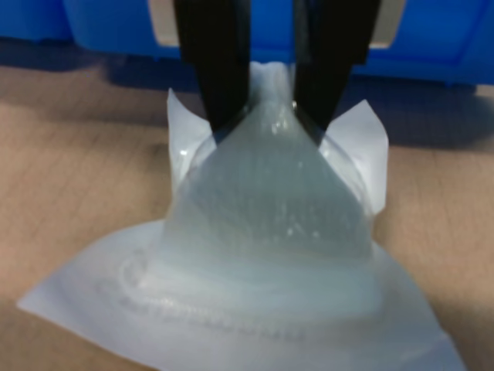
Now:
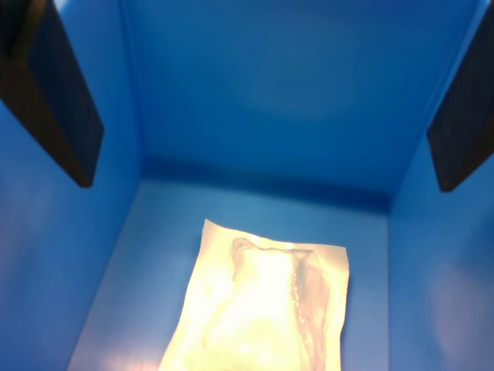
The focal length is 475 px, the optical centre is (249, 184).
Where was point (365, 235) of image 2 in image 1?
out of view
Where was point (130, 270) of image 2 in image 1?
out of view
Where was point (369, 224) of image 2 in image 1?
out of view
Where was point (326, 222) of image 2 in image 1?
out of view
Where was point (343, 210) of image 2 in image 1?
out of view
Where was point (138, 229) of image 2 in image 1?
out of view
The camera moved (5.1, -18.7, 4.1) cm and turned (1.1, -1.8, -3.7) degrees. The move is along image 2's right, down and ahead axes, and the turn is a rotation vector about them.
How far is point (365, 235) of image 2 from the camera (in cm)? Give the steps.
Match in image 1: out of view, so can't triangulate
Depth by eye ~ 24.4 cm
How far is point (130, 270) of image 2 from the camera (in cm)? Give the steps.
Match in image 1: out of view, so can't triangulate
Depth by eye ~ 22.2 cm
